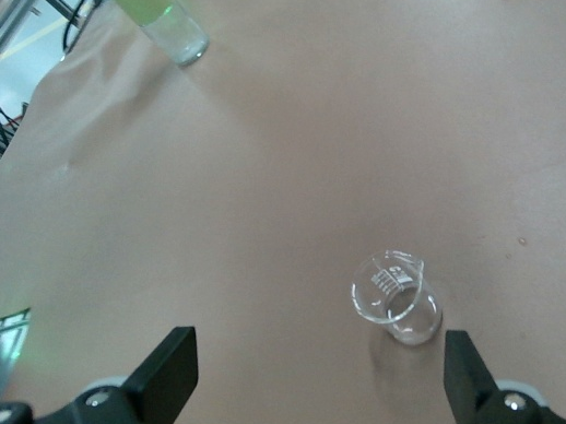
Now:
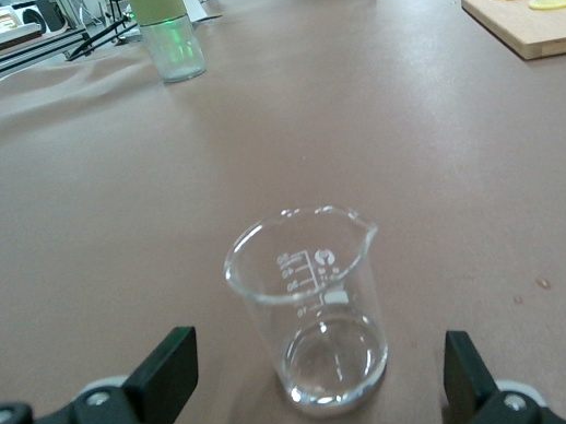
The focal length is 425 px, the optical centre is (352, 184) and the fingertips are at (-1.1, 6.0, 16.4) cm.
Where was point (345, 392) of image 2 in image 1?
[425, 330]
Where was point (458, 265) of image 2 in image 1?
[470, 235]
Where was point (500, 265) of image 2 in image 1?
[496, 230]
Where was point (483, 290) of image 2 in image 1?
[487, 252]
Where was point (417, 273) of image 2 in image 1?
[447, 247]
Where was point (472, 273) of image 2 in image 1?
[480, 240]
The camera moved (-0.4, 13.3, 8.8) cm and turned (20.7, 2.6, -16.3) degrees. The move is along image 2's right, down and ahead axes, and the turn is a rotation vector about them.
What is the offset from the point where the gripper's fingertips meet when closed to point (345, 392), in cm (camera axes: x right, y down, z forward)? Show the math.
Match in image 1: (425, 330)
Lens distortion: small
With the camera's turn undone = (425, 330) rotated by (-20.7, -2.6, 16.3) degrees = (341, 550)
Disparity in y = 550 - 392 = 158 px
Pixels from centre = 550 - 184 = 366 px
Depth = (focal length × move down - pixels from centre × move ahead) / disparity = (425 × 13.3 - 366 × 8.8) / 158 = (5652.5 - 3220.8) / 158 = 2431.7 / 158 = 15.4 cm
Right of the camera = (x - centre x) × depth / focal length = (345 - 352) × 15.4 / 425 = -0.3 cm
Down from the camera = (y - centre y) × depth / focal length = (392 - 184) × 15.4 / 425 = 7.5 cm
From the fingertips = (right, down, depth) - fingertips = (-0.3, 7.5, 15.4) - (-1.1, 6.0, 16.4) = (0.8, 1.5, -1.0) cm
Is that point where the fingertips would close? maybe
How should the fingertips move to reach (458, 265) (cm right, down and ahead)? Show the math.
Match in image 1: (470, 235)
Lens distortion: small
With the camera's turn undone = (470, 235) rotated by (-20.7, -2.6, 16.3) degrees = (419, 436)
Disparity in y = 436 - 265 = 171 px
Pixels from centre = 436 - 184 = 252 px
Depth = (focal length × move down - pixels from centre × move ahead) / disparity = (425 × 13.3 - 252 × 8.8) / 171 = (5652.5 - 2217.6) / 171 = 3434.9 / 171 = 20.1 cm
Right of the camera = (x - centre x) × depth / focal length = (458 - 352) × 20.1 / 425 = 5.0 cm
Down from the camera = (y - centre y) × depth / focal length = (265 - 184) × 20.1 / 425 = 3.8 cm
From the fingertips = (right, down, depth) - fingertips = (5.0, 3.8, 20.1) - (-1.1, 6.0, 16.4) = (6.1, -2.2, 3.7) cm
Is that point where the fingertips would close? no
